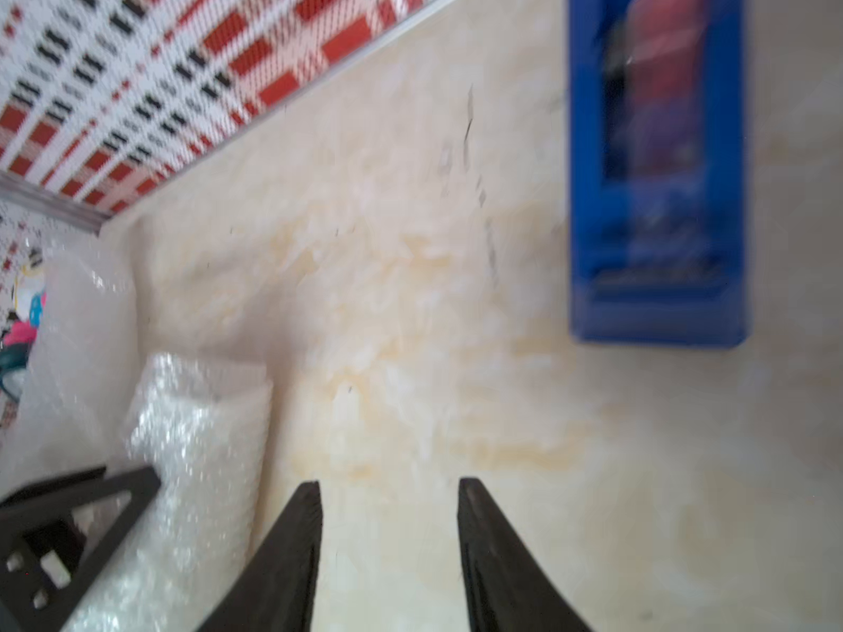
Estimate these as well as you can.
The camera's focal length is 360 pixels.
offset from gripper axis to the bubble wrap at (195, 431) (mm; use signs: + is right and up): (-119, -75)
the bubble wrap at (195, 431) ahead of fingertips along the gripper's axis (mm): 103
